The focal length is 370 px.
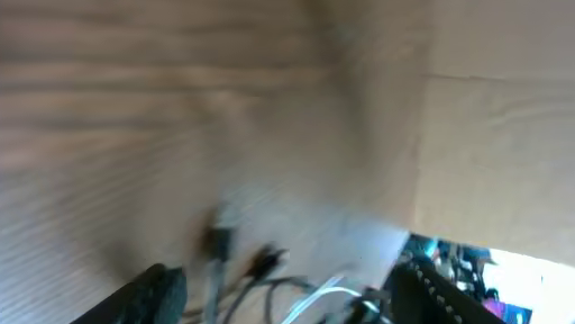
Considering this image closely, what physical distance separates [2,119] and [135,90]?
0.194 feet

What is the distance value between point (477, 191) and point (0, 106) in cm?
89.9

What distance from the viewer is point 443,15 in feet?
2.502

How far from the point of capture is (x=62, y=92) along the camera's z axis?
15.3 cm

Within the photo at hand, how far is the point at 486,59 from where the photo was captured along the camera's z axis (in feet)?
2.453

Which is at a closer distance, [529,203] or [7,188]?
[7,188]

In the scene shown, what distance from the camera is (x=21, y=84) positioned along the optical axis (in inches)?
5.51

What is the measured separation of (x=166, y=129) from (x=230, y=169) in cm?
6.5

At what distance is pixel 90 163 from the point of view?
0.169m

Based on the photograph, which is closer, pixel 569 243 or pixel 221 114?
pixel 221 114

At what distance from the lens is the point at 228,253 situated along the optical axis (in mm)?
273

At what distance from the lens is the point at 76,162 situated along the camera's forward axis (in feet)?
0.537

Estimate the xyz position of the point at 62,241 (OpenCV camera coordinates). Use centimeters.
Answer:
(-10.1, 3.5, 16.4)

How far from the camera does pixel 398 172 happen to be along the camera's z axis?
71.9 cm

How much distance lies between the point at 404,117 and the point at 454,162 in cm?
24.6

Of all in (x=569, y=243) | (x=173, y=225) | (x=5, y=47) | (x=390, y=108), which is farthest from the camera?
(x=569, y=243)

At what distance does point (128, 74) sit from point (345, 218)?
1.197ft

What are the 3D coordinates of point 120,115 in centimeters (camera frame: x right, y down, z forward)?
(-8.1, -2.3, 17.8)

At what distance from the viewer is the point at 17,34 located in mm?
136

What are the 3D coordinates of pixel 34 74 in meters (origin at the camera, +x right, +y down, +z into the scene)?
(-0.100, -0.034, 0.143)

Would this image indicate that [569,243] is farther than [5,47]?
Yes

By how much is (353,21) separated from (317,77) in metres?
0.102

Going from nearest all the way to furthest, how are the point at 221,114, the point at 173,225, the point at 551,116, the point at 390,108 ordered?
the point at 173,225 → the point at 221,114 → the point at 390,108 → the point at 551,116
